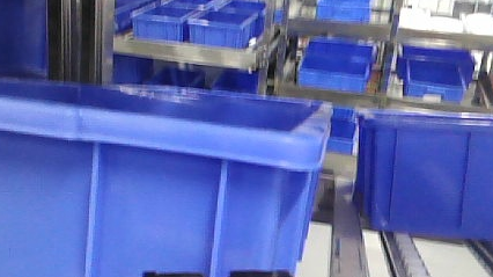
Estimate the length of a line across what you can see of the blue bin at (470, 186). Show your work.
Actual size ≈ 17.6 cm
Opposite edges: (468, 237), (473, 116)
Size in pixels = √((473 - 468)² + (237 - 116)²) = 121 px
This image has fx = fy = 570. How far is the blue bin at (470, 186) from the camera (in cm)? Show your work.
Distance from the camera = focal length × actual size / size in pixels = 570 × 17.6 / 121 = 82.9 cm
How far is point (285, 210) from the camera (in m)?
0.317
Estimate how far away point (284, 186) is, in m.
0.289
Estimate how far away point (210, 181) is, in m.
0.288
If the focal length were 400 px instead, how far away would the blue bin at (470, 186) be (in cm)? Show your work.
Distance from the camera = focal length × actual size / size in pixels = 400 × 17.6 / 121 = 58.2 cm
